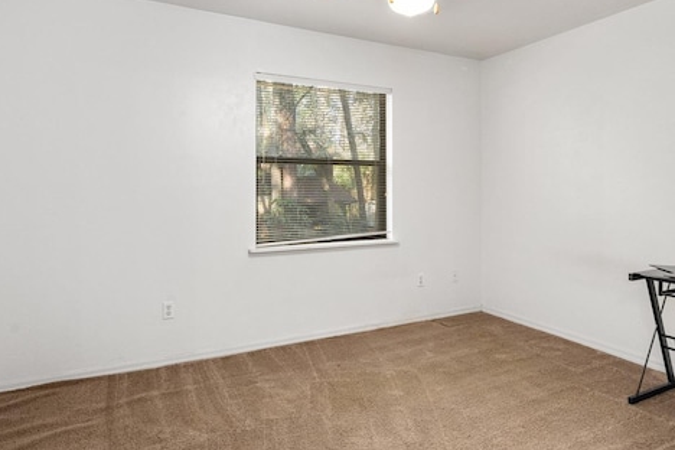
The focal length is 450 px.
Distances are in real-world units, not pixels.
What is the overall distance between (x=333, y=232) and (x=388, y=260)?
0.57m

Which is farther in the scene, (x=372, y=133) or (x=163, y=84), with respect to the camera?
(x=372, y=133)

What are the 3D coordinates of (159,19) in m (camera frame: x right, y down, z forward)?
(-1.20, -1.38, 2.93)

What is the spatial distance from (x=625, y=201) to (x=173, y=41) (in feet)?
11.0

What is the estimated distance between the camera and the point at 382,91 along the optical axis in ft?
12.7

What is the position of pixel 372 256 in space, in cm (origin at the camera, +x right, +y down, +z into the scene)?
(30, 25, 389)

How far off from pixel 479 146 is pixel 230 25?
8.42 feet

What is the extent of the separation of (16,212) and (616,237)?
3.97 metres

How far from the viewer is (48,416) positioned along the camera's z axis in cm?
242

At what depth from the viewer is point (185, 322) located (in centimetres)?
317

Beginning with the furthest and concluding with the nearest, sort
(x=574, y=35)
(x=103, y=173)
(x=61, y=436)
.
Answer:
1. (x=574, y=35)
2. (x=103, y=173)
3. (x=61, y=436)

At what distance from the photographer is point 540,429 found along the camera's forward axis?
2.37m

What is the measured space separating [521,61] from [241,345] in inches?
131

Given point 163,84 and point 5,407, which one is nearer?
point 5,407

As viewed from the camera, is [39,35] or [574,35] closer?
[39,35]

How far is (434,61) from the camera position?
408cm

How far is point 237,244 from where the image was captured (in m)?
3.31

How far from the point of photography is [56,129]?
2.70m

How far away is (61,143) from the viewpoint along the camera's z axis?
107 inches

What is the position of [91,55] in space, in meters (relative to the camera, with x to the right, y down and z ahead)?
(-1.55, -1.07, 2.76)

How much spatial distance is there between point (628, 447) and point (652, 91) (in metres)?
2.23

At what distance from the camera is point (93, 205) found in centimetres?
284

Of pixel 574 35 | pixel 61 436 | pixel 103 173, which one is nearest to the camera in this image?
pixel 61 436
